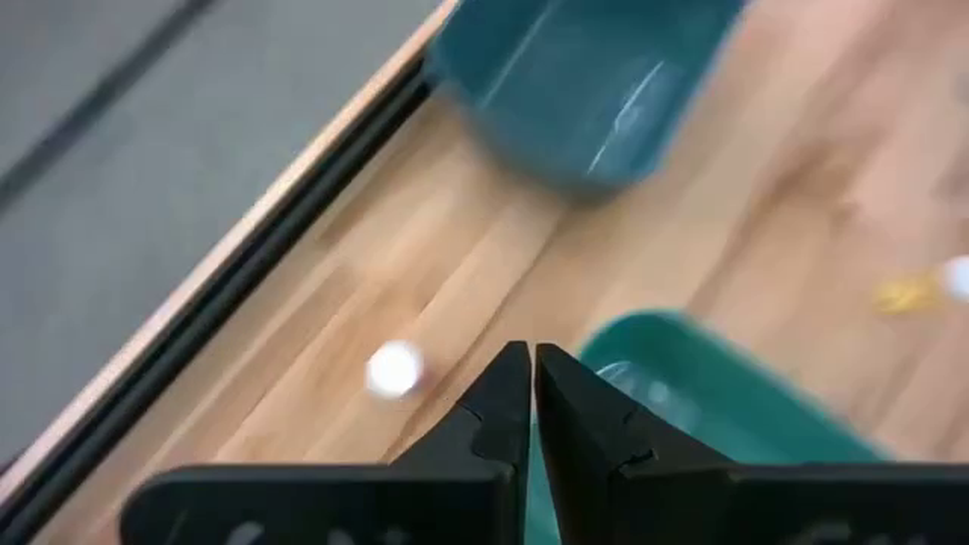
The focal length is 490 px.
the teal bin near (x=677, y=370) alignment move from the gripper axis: 9.9 cm to the right and 9.3 cm down.
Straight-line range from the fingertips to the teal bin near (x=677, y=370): 20.5 cm.
